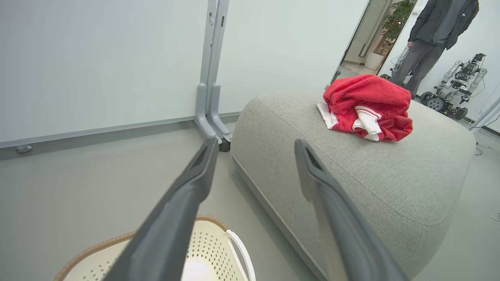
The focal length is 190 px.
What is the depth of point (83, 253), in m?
0.30
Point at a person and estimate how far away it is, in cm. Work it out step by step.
Pixel: (433, 34)
Opposite edges: (414, 25), (445, 49)
Size in the image = √((445 − 414)² + (49 − 25)²) = 39 px
Actual size ≈ 43.9 cm
Distance = focal length × actual size / size in the image = 190 × 43.9 / 39 = 213.9 cm
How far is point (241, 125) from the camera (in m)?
0.60
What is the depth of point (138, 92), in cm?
67.0
